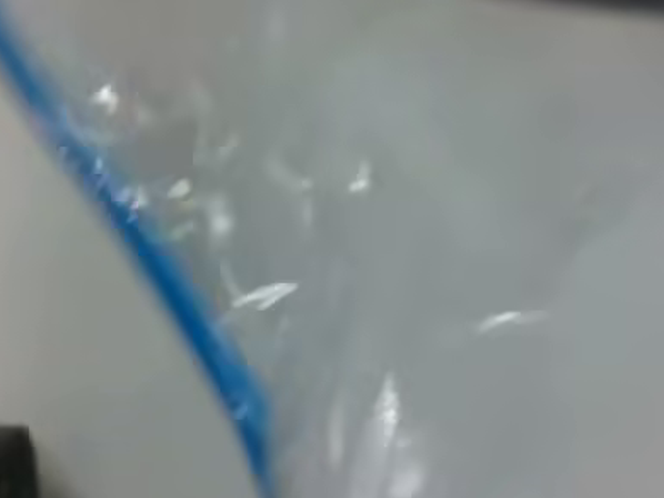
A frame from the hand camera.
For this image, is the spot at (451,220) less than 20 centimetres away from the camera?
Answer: No
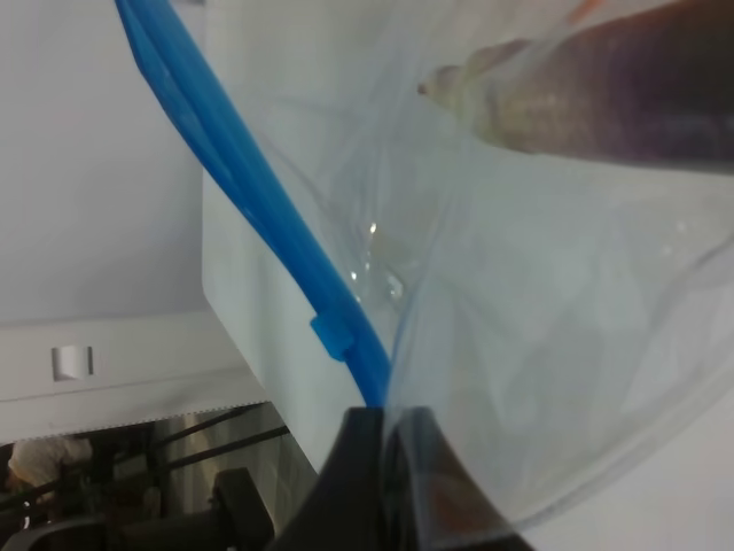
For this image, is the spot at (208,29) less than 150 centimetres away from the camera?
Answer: Yes
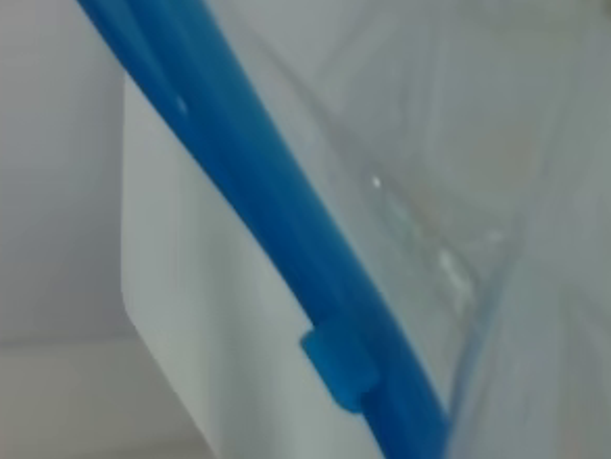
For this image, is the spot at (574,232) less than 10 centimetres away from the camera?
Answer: No
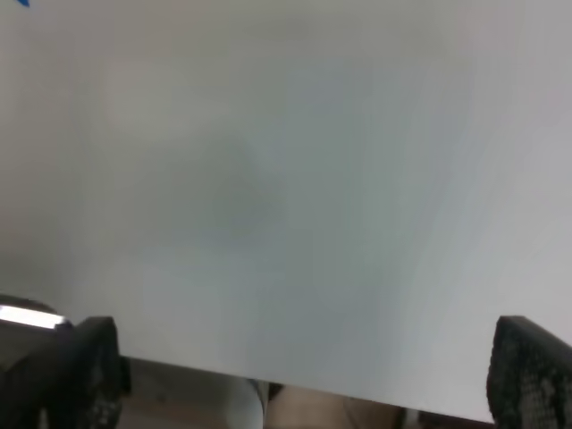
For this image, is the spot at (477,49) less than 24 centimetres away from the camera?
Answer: No
